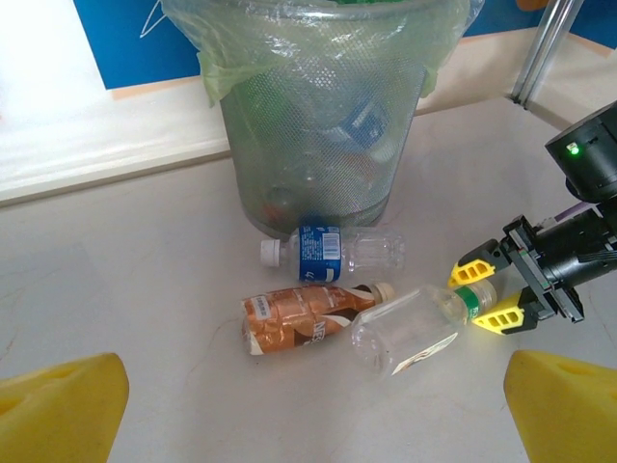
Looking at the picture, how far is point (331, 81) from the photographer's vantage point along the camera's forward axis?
1.042 ft

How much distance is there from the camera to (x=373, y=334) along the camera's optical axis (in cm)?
34.0

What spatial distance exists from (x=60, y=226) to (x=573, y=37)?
94.2 centimetres

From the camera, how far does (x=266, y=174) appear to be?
411 millimetres

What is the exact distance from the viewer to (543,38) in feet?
2.450

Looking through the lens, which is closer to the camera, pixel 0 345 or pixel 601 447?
pixel 601 447

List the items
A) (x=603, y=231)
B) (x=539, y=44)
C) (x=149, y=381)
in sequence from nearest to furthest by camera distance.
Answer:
(x=603, y=231), (x=149, y=381), (x=539, y=44)

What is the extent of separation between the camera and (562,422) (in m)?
0.074

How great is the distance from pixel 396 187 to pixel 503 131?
0.951 ft

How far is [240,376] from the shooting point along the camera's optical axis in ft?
1.202

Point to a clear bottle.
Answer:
(410,330)

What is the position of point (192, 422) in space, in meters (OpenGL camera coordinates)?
(-0.104, -0.171, -0.336)

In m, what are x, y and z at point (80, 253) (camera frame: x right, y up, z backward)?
(-0.286, -0.028, -0.471)

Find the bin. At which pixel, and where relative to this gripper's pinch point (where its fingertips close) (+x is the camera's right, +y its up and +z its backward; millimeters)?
(319,125), offset (8, 132, -258)

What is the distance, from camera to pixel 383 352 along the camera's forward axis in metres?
0.338

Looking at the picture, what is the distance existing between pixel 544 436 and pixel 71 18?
1.865ft

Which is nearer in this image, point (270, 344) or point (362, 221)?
point (270, 344)

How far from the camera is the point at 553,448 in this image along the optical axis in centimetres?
7.6

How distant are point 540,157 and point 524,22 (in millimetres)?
283
